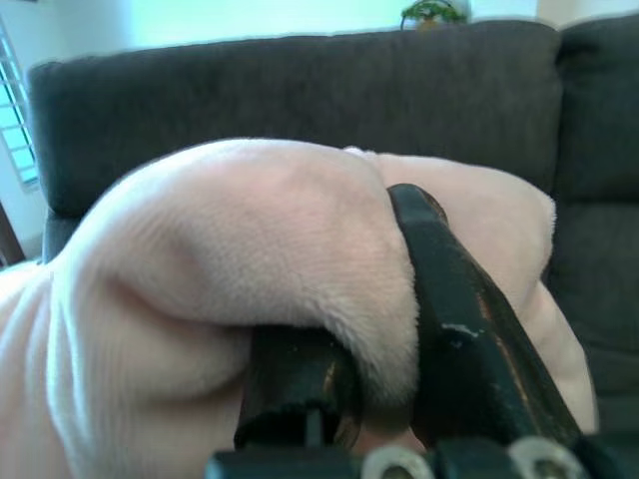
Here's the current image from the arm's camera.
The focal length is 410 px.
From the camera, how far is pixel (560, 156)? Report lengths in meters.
0.452
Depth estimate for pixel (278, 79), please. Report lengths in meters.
0.462
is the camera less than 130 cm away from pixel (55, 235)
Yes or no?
yes
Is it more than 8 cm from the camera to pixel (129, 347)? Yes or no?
no
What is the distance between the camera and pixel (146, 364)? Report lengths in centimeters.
6.0
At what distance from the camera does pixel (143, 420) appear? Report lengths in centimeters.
6.3
